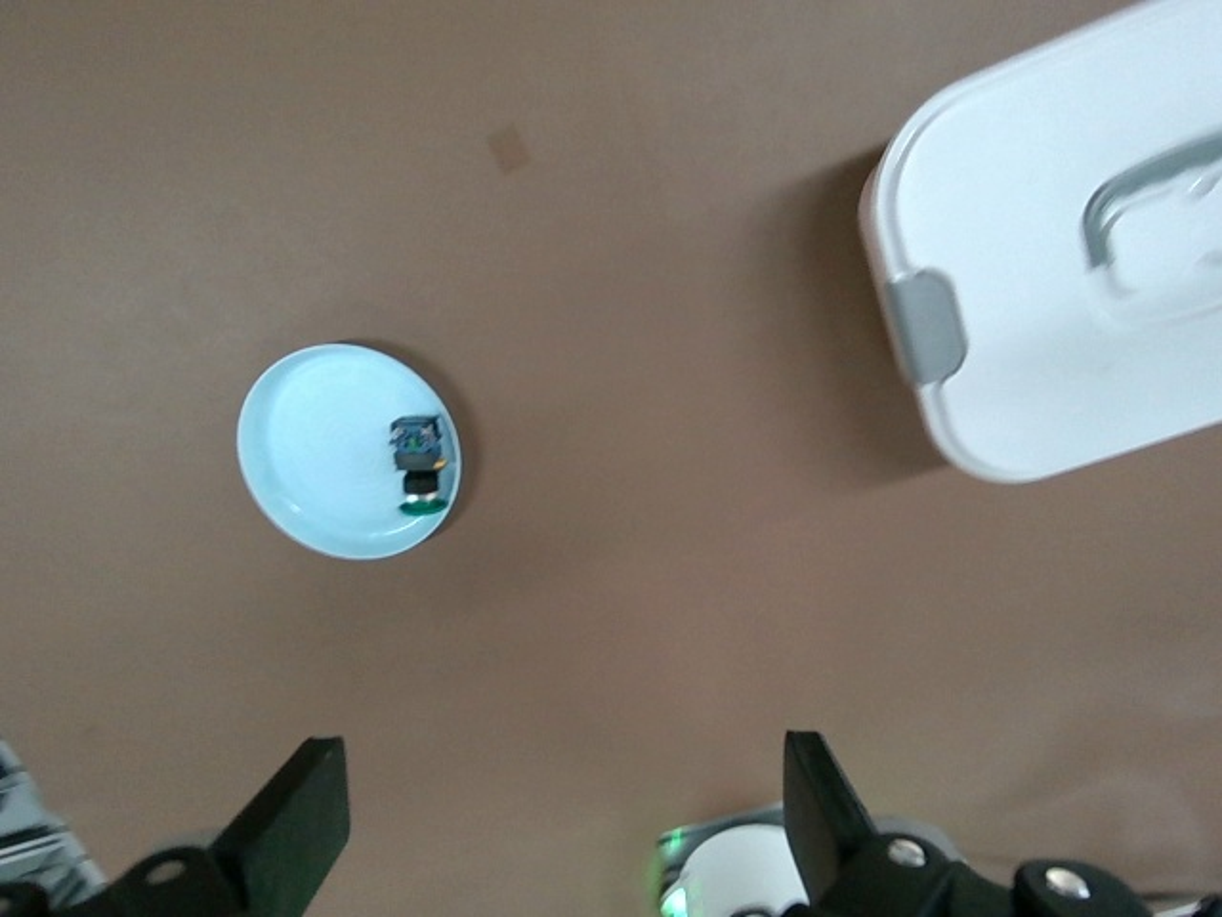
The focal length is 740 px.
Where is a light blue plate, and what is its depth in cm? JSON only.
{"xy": [316, 457], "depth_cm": 62.8}
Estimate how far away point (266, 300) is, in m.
0.59
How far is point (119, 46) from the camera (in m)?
0.54
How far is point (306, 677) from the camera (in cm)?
69.9
